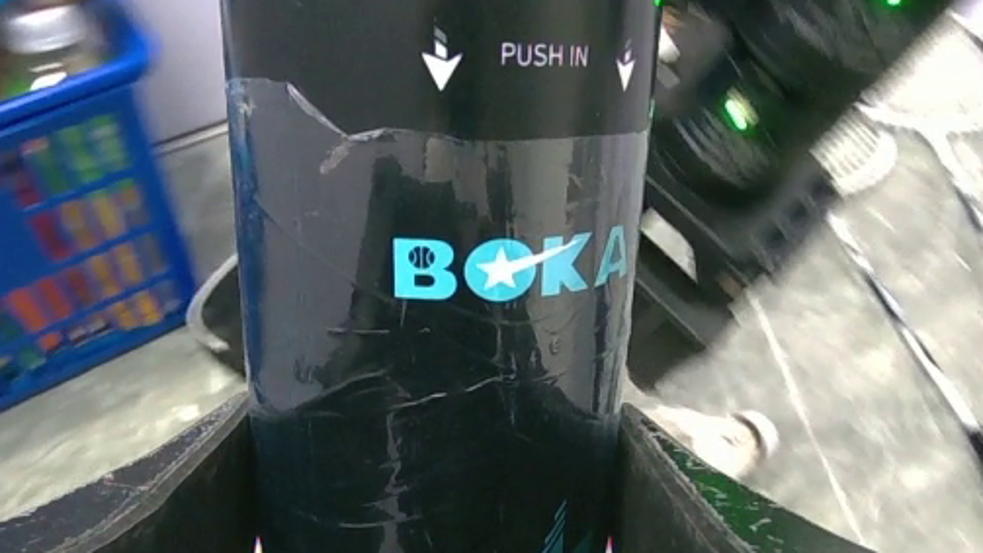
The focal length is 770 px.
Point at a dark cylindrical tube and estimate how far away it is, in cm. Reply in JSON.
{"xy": [440, 55], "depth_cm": 9.3}
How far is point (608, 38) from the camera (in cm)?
10.0
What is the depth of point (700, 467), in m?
0.107
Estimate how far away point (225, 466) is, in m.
0.115
